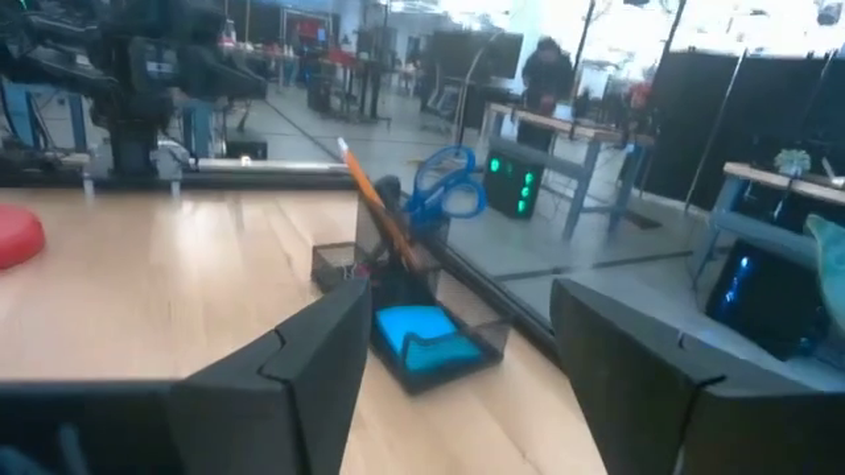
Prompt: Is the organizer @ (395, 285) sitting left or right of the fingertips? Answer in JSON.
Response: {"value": "left"}

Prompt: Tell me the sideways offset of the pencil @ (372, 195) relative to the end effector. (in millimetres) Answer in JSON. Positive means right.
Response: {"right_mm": -62}

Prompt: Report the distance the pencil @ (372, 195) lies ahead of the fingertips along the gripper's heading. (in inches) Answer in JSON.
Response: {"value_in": 13.6}

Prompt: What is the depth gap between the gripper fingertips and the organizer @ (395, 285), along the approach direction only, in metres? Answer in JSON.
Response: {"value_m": 0.281}

